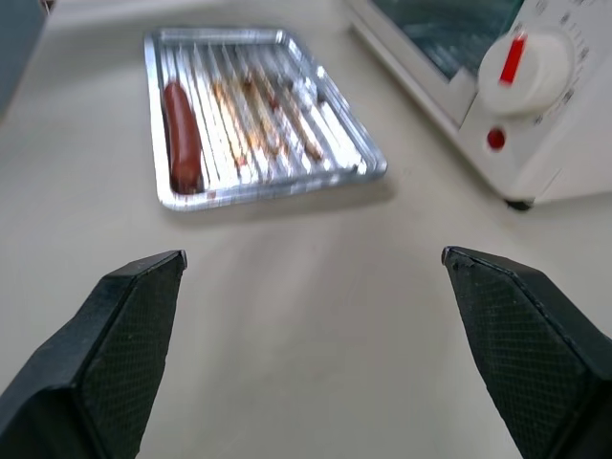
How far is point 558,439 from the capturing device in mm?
61

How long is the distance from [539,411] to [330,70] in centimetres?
33.5

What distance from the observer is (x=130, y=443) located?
0.219ft

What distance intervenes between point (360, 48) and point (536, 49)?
0.788 ft

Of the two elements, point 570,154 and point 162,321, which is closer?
point 162,321

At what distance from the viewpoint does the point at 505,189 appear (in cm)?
21.7

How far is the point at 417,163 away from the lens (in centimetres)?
27.2

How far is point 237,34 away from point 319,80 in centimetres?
10.6

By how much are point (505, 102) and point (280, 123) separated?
15.1 centimetres

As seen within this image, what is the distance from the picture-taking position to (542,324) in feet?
0.211

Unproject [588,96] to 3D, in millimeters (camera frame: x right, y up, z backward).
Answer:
(132, 61, -171)

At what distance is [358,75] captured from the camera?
349 millimetres

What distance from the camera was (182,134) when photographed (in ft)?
0.806

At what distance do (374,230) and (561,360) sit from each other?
16.3 centimetres

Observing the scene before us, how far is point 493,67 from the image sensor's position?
0.626ft

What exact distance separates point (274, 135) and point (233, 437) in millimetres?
198

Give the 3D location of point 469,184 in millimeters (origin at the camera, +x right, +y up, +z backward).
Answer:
(117, 31, -260)

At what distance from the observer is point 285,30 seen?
0.387 meters

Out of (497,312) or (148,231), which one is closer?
(497,312)

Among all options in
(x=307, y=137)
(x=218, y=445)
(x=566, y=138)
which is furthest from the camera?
(x=307, y=137)

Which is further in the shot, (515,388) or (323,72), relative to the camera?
(323,72)

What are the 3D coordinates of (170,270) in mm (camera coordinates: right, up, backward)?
(-32, -10, -92)

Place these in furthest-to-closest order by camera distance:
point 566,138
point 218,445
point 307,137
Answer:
point 307,137
point 566,138
point 218,445
